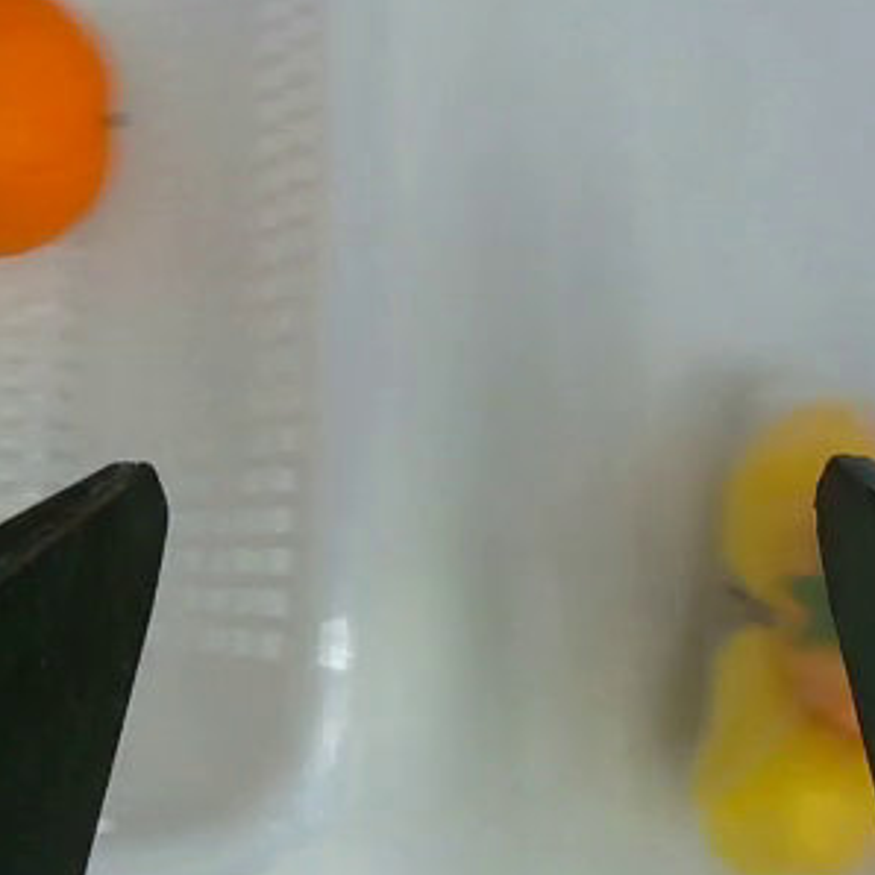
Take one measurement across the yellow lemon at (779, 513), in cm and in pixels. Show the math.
Real size ≈ 8.2 cm
Endpoints: (737, 576), (853, 406)
Apparent size = √((853 − 737)² + (576 − 406)²) = 206 px
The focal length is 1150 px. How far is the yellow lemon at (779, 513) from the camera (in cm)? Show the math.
Distance from the camera = focal length × real size / apparent size = 1150 × 8.2 / 206 = 45.8 cm
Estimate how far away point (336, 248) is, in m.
0.300
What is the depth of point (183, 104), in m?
0.351
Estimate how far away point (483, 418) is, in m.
0.426
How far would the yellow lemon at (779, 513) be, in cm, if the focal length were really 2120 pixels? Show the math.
Distance from the camera = focal length × real size / apparent size = 2120 × 8.2 / 206 = 84.4 cm
